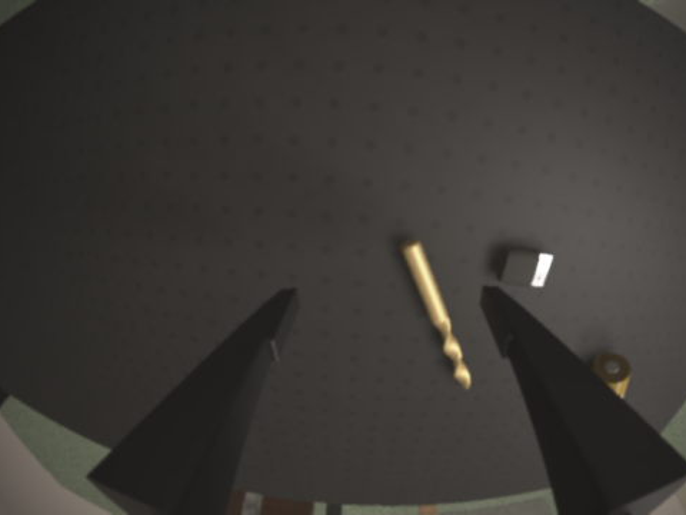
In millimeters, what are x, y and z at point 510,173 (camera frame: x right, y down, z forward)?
(86, -44, 150)

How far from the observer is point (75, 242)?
0.191 meters

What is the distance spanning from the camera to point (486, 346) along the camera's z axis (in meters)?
0.196

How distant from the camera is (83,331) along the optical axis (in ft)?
0.747

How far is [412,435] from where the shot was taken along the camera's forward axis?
0.240m

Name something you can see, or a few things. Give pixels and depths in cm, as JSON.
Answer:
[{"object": "plug", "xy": [523, 266], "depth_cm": 16.0}]

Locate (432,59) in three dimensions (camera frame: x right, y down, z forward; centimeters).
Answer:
(4.0, -9.4, 13.2)

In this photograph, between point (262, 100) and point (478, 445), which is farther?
point (478, 445)

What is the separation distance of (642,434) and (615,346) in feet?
0.699

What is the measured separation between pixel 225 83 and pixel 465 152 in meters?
0.126

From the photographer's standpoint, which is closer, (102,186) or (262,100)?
(262,100)

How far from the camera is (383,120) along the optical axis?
0.481 ft

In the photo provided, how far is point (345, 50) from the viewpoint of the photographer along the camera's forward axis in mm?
134

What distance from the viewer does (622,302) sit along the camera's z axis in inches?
6.89

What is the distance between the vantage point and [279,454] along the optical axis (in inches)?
10.45

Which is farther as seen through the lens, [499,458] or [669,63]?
[499,458]

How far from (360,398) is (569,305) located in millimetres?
160

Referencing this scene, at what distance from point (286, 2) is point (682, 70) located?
0.245m
